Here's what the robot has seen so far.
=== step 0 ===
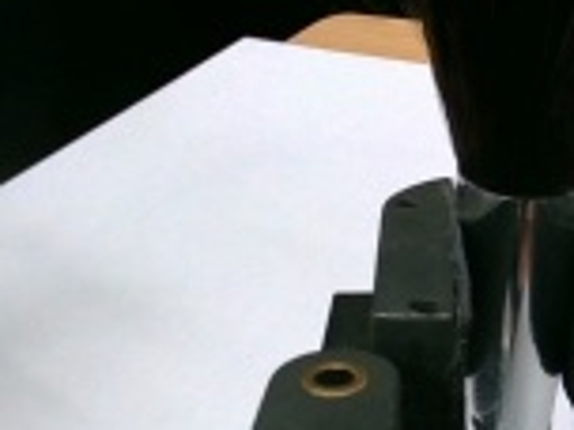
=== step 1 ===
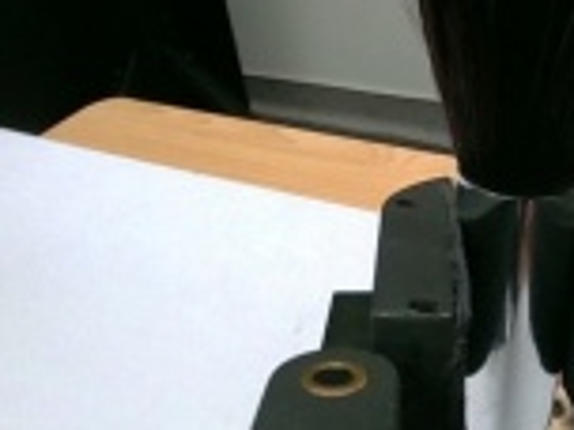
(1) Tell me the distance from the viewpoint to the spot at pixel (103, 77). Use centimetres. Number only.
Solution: 166.5
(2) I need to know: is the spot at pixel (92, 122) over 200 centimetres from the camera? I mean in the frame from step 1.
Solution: No
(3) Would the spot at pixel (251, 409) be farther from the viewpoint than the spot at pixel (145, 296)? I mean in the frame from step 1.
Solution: No
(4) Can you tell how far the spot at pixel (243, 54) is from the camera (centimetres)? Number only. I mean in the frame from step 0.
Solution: 67.3
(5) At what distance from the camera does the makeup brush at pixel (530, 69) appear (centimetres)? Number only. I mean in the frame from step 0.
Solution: 7.4
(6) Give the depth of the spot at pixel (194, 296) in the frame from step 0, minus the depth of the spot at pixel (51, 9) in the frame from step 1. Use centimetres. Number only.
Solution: -112.3
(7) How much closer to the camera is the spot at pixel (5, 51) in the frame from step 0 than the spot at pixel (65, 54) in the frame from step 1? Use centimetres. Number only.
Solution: 28.1
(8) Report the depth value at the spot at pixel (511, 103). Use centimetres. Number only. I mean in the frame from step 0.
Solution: 7.6
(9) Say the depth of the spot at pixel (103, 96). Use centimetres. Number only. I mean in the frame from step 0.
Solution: 144.2
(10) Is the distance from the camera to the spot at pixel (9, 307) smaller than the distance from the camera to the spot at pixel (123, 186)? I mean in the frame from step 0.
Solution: Yes
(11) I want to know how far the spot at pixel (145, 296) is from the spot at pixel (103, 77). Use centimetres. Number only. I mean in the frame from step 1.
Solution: 127.8
